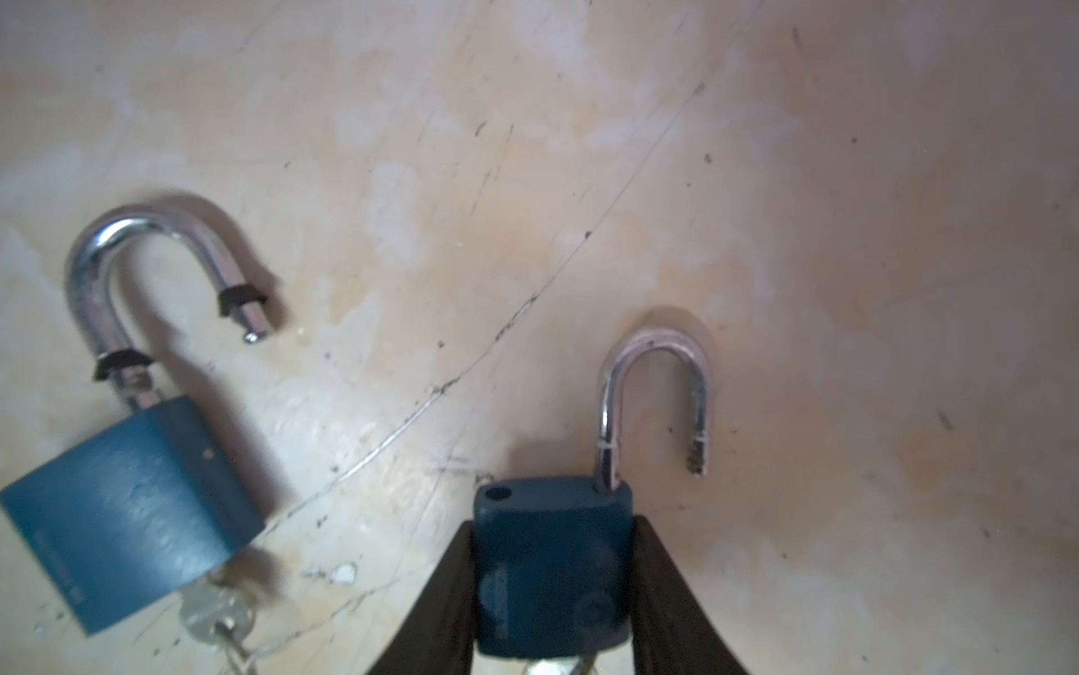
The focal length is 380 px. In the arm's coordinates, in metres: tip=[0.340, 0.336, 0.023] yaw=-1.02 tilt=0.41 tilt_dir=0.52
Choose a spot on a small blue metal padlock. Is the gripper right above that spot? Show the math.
Small blue metal padlock: pixel (548, 584)
Going straight down, the gripper lands at: (542, 546)
Gap right in the image: about 0.001 m
Gap up in the image: about -0.001 m
Image right, in the arm's axes = (cos(yaw), sin(yaw)) = (cos(-1.02), sin(-1.02)) = (0.523, -0.852)
Image up, in the arm's axes = (-sin(yaw), cos(yaw)) = (0.852, 0.523)
Move = gap right * image right + gap up * image up = 0.001 * (0.523, -0.852) + (-0.001) * (0.852, 0.523) = (0.000, -0.001) m
Target = tip + move = (0.340, 0.336) + (0.000, -0.001) = (0.340, 0.335) m
Distance to move = sqrt(0.000^2 + (-0.001)^2) = 0.001 m
Lined up (within 0.02 m)? 0.001 < 0.02, so yes
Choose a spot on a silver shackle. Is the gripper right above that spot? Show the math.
Silver shackle: pixel (654, 340)
Going straight down, the gripper lands at: (542, 546)
Gap right in the image: about 0.028 m
Gap up in the image: about 0.047 m
Image right, in the arm's axes = (cos(yaw), sin(yaw)) = (cos(-1.02), sin(-1.02)) = (0.523, -0.852)
Image up, in the arm's axes = (-sin(yaw), cos(yaw)) = (0.852, 0.523)
Move = gap right * image right + gap up * image up = 0.028 * (0.523, -0.852) + 0.047 * (0.852, 0.523) = (0.055, 0.001) m
Target = tip + move = (0.340, 0.336) + (0.055, 0.001) = (0.395, 0.337) m
Distance to move = sqrt(0.055^2 + 0.001^2) = 0.055 m
Lined up (within 0.02 m)? 0.055 >= 0.02, so no
